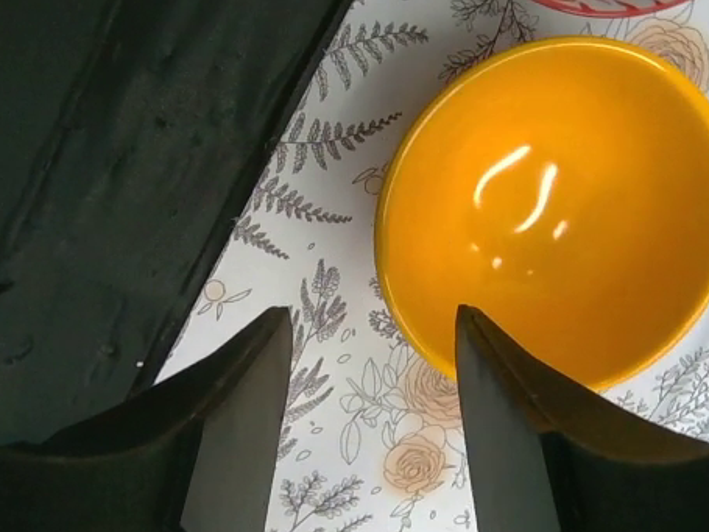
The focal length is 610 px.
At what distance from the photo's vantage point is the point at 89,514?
0.170 ft

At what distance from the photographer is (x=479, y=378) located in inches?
4.46

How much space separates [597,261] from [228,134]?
0.14 m

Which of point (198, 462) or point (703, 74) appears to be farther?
point (703, 74)

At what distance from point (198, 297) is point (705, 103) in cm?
18.3

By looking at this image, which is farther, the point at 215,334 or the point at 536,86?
the point at 215,334

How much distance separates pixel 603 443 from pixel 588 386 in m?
0.14

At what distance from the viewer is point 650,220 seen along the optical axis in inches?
7.87

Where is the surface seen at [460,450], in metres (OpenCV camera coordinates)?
(0.046, 0.080, 0.268)

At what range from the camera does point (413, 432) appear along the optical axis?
26.3 cm

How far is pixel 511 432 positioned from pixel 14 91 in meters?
0.20

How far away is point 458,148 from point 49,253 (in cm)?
15.3

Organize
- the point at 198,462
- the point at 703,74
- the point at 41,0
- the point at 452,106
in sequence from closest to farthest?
1. the point at 198,462
2. the point at 452,106
3. the point at 41,0
4. the point at 703,74

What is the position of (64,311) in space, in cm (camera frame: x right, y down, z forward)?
(-11.0, 1.7, 23.6)

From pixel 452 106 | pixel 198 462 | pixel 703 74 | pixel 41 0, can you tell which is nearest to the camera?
pixel 198 462

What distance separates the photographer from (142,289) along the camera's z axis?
23.5cm

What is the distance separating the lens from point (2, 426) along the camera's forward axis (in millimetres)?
249

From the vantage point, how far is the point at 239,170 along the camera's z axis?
224 millimetres

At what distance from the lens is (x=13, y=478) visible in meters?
0.04

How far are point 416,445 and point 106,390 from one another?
129 mm

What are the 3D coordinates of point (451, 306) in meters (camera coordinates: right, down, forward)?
(0.032, 0.013, 0.204)

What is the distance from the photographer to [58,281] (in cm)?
23.2

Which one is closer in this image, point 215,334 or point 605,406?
point 605,406
